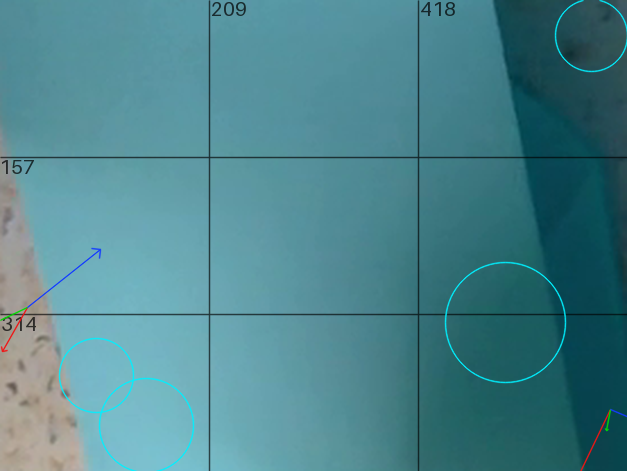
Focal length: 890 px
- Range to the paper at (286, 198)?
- 10.5 cm.
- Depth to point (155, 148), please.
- 12.2 cm.
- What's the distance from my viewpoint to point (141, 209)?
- 12.7 cm.
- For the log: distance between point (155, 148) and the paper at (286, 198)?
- 2.6 cm.
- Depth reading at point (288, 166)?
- 10.4 cm.
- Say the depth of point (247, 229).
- 11.1 cm.
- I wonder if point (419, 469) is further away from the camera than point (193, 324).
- No.
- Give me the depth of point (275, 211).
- 10.7 cm.
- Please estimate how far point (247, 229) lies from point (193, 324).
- 2.0 cm.
